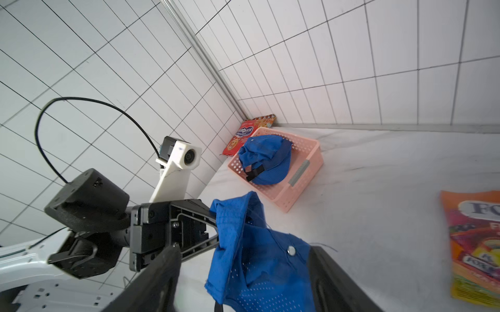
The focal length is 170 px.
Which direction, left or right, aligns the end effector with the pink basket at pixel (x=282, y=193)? right
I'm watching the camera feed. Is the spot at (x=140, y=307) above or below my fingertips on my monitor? below
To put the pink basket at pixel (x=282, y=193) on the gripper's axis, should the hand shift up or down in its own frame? down
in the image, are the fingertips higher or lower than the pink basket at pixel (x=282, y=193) lower
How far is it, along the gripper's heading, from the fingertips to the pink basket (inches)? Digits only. 12.0
